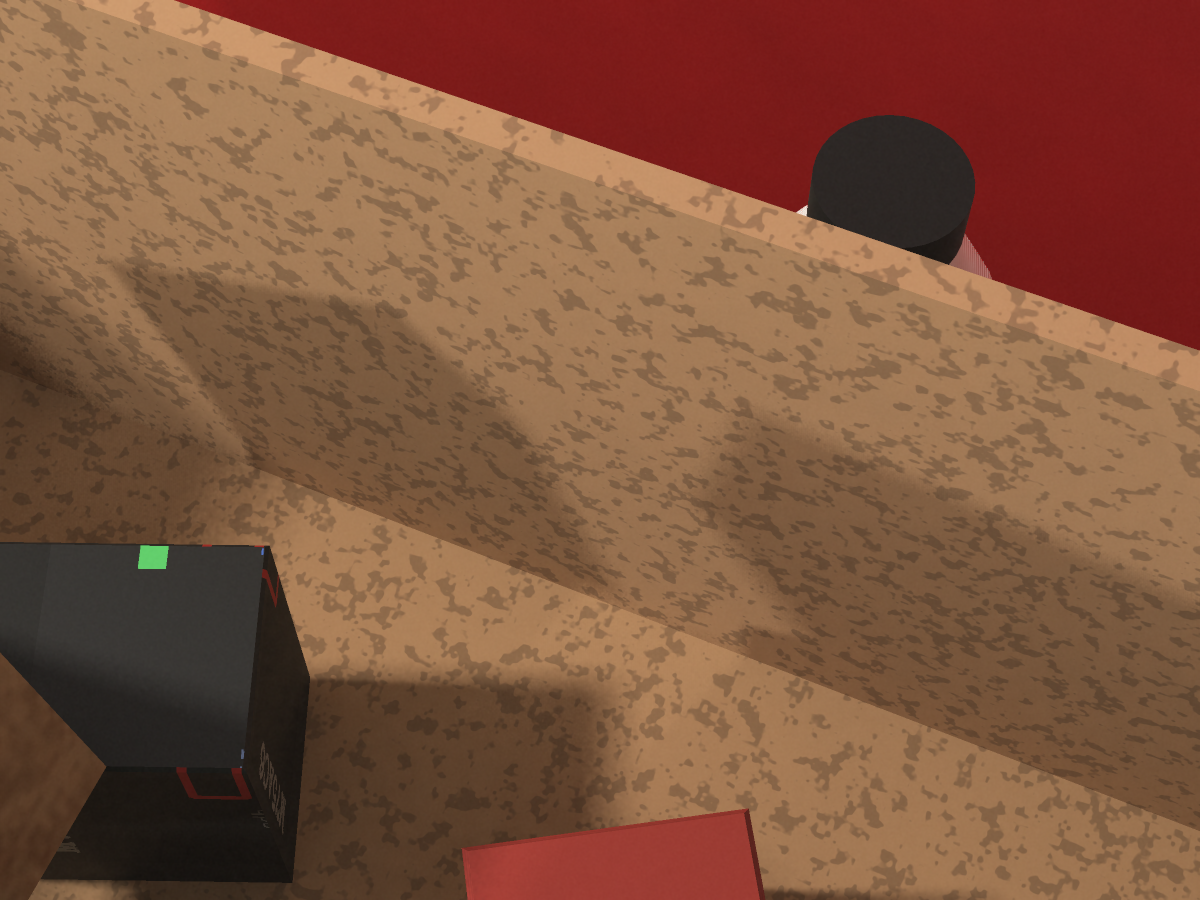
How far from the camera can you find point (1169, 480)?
1.209ft

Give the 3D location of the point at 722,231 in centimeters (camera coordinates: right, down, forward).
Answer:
(2.0, -3.6, 36.0)

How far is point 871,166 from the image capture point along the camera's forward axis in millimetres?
400

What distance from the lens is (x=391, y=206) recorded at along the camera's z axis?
0.397 metres

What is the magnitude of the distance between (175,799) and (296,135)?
135 millimetres

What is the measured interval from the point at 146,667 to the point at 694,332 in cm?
12.9

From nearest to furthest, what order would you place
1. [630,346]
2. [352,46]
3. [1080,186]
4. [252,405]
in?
[630,346], [252,405], [1080,186], [352,46]

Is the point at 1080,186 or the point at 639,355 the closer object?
the point at 639,355

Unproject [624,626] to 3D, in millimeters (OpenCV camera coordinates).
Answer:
(6, 41, 506)

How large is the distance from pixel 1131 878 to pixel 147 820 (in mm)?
213

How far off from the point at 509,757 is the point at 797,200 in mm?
434

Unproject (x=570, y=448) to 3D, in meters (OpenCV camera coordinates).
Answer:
(-0.006, 0.000, 0.449)

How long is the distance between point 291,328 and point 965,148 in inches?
16.19

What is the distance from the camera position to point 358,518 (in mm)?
520

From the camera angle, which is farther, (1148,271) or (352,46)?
(352,46)

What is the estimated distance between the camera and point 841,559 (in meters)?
0.442

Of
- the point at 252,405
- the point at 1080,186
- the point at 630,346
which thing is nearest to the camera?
the point at 630,346

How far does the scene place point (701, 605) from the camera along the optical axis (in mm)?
489

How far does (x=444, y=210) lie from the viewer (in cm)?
39.0

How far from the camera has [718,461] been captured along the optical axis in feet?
1.404

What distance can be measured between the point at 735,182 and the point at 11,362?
1.362 ft

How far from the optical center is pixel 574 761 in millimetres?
490

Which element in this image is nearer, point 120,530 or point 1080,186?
point 120,530
